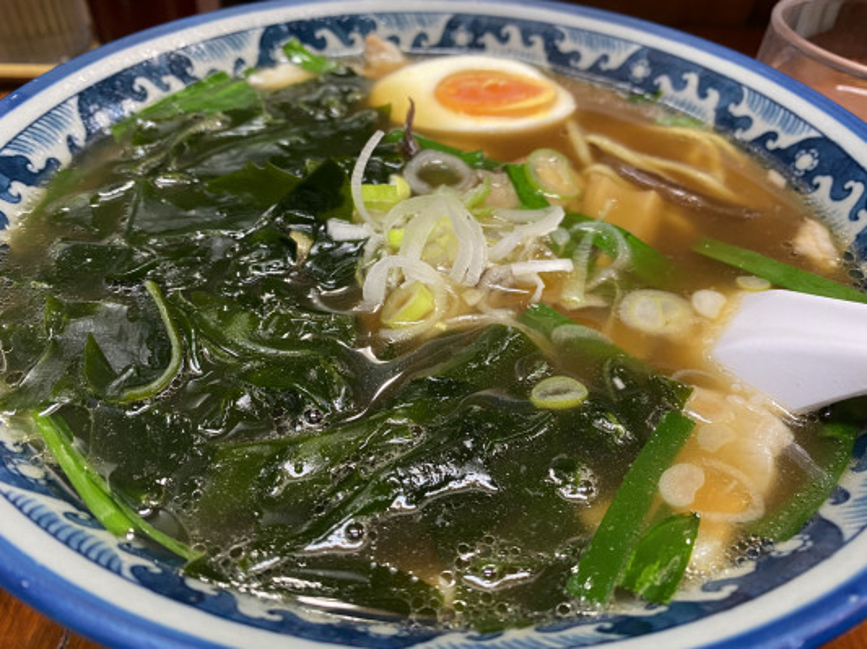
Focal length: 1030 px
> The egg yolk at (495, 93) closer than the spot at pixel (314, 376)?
No.
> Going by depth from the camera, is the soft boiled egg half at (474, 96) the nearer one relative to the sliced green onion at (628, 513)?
No.
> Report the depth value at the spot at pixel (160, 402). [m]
About 0.187 meters.
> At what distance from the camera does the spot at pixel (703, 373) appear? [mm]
About 204 millimeters.
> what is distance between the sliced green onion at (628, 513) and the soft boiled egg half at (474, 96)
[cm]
About 14.4 centimeters.
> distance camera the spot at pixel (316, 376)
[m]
About 0.190 meters.
